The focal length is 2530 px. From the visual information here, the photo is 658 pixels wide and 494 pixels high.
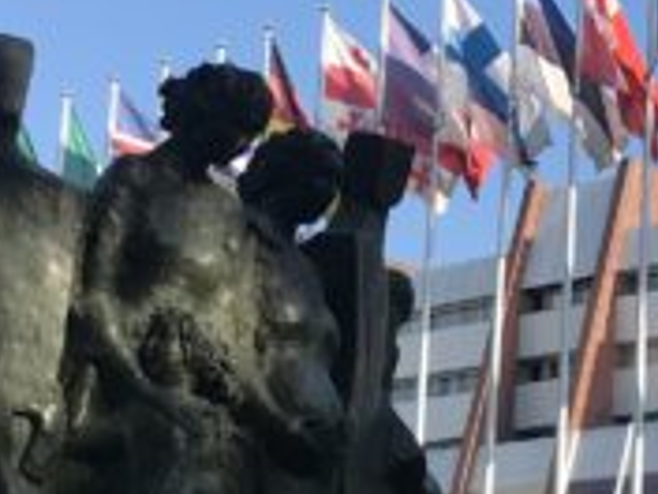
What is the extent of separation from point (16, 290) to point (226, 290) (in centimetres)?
82

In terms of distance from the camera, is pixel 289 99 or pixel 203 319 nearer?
pixel 203 319

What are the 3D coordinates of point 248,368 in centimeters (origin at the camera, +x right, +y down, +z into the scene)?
(-23, 35, 736)

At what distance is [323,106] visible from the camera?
29352mm

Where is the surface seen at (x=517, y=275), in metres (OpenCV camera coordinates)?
(4.62, 0.69, 61.77)

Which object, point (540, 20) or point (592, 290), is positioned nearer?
point (540, 20)

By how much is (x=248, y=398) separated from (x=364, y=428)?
0.85 m

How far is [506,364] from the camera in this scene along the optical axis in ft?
197

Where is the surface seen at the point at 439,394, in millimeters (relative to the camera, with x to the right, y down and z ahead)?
(2742, 3669, 62790)

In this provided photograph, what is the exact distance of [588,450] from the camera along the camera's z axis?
55012 millimetres

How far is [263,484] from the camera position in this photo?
24.2 feet

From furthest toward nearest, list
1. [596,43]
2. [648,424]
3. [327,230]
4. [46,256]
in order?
[648,424], [596,43], [327,230], [46,256]

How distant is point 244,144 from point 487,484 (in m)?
23.8

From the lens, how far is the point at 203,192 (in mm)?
7481

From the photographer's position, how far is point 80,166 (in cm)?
3034

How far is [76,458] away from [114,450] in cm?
11

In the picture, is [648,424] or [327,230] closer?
[327,230]

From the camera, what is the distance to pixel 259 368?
744cm

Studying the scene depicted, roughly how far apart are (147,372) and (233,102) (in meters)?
0.87

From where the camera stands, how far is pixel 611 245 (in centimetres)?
5869

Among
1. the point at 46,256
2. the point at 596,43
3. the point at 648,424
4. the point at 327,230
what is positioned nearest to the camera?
the point at 46,256

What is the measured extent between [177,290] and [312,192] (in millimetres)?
843

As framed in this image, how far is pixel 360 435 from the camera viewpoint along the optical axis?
800 centimetres
